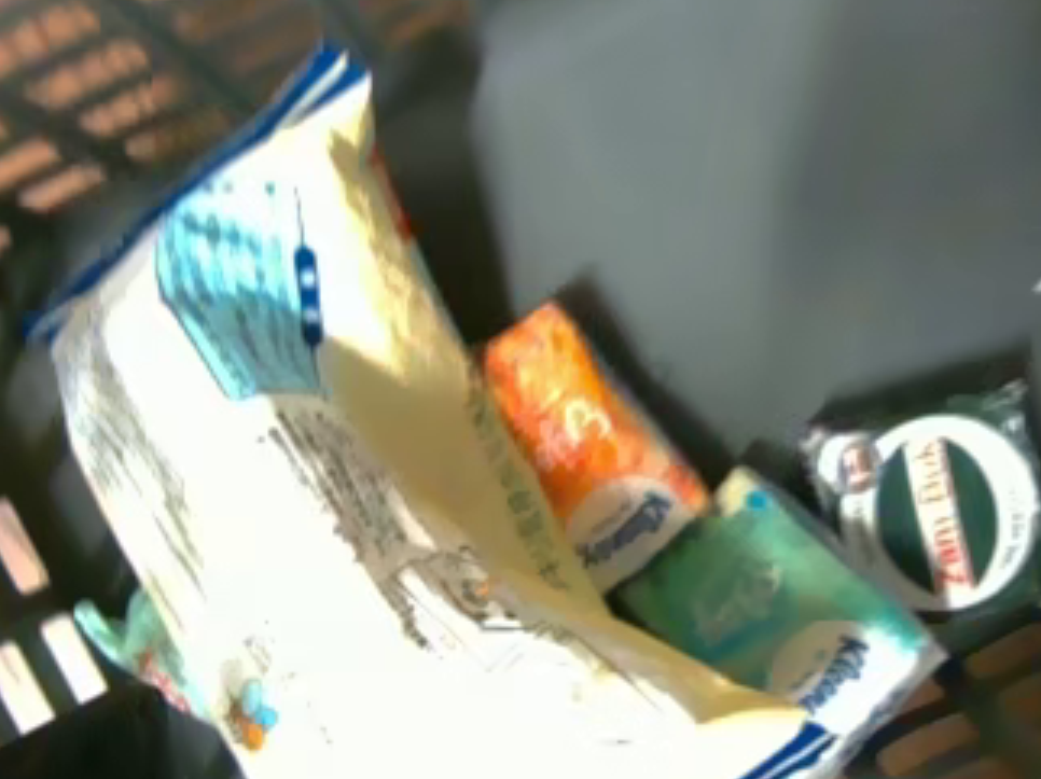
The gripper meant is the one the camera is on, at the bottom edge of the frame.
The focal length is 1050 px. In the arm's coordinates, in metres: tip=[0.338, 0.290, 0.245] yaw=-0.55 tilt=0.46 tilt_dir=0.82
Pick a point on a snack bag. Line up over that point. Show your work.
Snack bag: at (622, 486)
Where the gripper would land: (601, 497)
Offset right in the image ≈ 0.006 m
Offset up in the image ≈ 0.002 m
Image right, in the arm's axes = (cos(yaw), sin(yaw)) = (cos(-0.55), sin(-0.55)) = (0.853, -0.523)
Image up, in the arm's axes = (-sin(yaw), cos(yaw)) = (0.523, 0.853)
Move = offset right × image right + offset up × image up = 0.006 × (0.853, -0.523) + 0.002 × (0.523, 0.853) = (0.006, -0.001) m
New position = tip + move = (0.338, 0.290) + (0.006, -0.001) = (0.344, 0.289) m
Distance to move = √(0.006² + (-0.001)²) = 0.006 m
Already lined up (within 0.02 m)? 0.006 < 0.02, so yes
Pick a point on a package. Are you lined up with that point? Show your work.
Package: at (486, 741)
Where the gripper would land: (601, 497)
Offset right in the image ≈ -0.026 m
Offset up in the image ≈ -0.044 m
Image right, in the arm's axes = (cos(yaw), sin(yaw)) = (cos(-0.55), sin(-0.55)) = (0.853, -0.523)
Image up, in the arm's axes = (-sin(yaw), cos(yaw)) = (0.523, 0.853)
Move = offset right × image right + offset up × image up = -0.026 × (0.853, -0.523) + (-0.044) × (0.523, 0.853) = (-0.045, -0.024) m
New position = tip + move = (0.338, 0.290) + (-0.045, -0.024) = (0.293, 0.266) m
Distance to move = √((-0.045)² + (-0.024)²) = 0.051 m
Lined up (within 0.02 m)? 0.051 ≥ 0.02, so no
